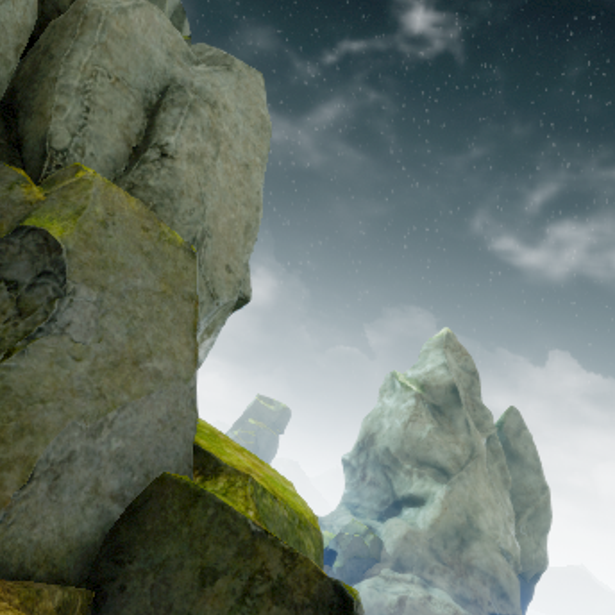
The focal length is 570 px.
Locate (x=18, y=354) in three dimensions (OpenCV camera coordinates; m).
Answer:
(-4.23, 0.65, 8.20)

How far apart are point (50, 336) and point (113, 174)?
6704 millimetres

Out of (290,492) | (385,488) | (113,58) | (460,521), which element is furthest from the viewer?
(385,488)

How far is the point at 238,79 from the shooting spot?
18184 mm

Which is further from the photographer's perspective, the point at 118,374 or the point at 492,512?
the point at 492,512

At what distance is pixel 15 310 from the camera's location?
8653mm

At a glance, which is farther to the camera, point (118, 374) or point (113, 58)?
point (113, 58)

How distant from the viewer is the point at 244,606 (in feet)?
27.1

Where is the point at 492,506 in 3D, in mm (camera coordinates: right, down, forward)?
(15727, 16634, 55324)

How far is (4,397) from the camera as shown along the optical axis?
25.7 feet

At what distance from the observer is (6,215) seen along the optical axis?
373 inches

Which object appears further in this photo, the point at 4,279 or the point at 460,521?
the point at 460,521

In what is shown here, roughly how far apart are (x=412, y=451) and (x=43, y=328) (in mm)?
52463

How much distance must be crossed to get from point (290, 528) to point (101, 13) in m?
12.8

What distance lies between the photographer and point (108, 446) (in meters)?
8.77

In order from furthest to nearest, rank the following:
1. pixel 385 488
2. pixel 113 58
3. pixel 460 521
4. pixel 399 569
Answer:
pixel 385 488
pixel 460 521
pixel 399 569
pixel 113 58

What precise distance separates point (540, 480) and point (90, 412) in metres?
65.4

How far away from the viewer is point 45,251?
9.04 m

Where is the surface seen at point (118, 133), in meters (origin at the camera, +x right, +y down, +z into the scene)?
(-5.00, -4.62, 14.16)

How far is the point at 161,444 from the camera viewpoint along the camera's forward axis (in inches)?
375

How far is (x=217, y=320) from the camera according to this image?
17.4 metres

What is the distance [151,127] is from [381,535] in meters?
44.8

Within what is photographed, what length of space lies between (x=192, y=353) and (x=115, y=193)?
11.2 feet
